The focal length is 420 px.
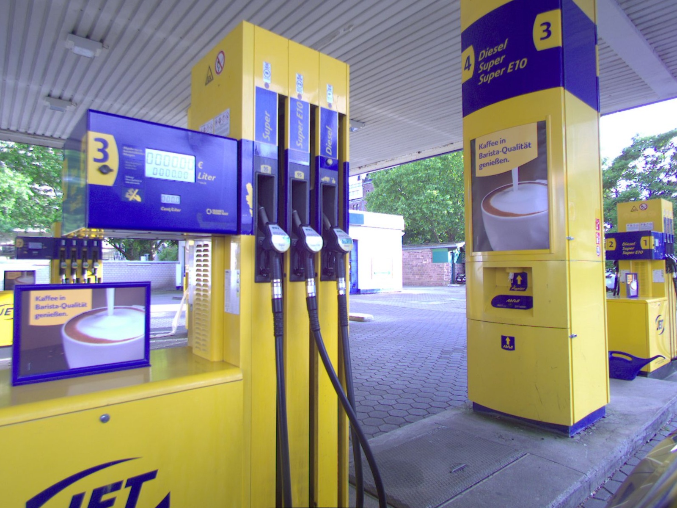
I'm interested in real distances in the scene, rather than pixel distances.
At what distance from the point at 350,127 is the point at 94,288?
7.58 metres

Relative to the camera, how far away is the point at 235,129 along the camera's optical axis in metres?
1.45

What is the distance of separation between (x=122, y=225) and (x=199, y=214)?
233mm

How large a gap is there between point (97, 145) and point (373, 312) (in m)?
12.8

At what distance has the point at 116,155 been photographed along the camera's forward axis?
1.32 m

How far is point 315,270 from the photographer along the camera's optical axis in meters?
10.9

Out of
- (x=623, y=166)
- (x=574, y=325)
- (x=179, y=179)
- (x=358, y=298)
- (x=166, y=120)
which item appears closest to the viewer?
(x=179, y=179)

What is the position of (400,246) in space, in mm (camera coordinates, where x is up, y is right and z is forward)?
(430, 3722, 25819)

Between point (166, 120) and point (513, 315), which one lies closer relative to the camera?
point (166, 120)

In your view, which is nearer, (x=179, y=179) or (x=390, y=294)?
(x=179, y=179)

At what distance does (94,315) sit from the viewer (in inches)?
301

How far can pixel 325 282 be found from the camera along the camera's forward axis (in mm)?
10802

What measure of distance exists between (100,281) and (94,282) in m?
0.49

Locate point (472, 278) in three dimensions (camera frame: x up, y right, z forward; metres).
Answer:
(-0.21, 1.20, 3.85)

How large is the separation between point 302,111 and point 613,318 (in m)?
5.37

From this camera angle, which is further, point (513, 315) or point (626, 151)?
point (626, 151)

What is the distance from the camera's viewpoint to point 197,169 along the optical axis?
131cm

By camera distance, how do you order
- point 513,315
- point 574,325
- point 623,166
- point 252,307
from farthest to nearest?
point 623,166 > point 252,307 > point 513,315 > point 574,325

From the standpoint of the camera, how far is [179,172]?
1.27m

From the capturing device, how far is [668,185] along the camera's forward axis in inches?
882

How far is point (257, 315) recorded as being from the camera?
12.4 m

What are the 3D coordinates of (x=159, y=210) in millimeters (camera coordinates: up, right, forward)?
(144, -620, 1422)

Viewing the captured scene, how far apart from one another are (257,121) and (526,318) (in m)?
12.5
